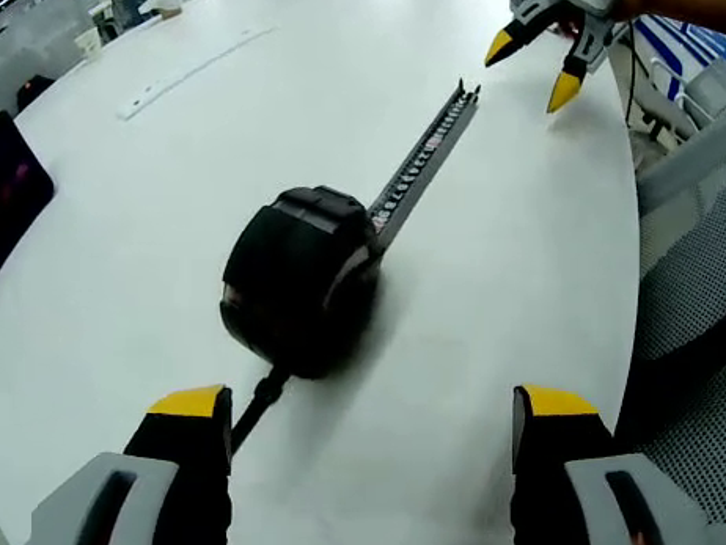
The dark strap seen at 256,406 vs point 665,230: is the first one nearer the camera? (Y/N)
Y
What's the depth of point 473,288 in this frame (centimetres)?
20.7 centimetres
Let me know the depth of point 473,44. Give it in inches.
16.0 inches
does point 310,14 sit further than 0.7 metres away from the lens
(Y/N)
N
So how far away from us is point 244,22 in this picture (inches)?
18.8 inches
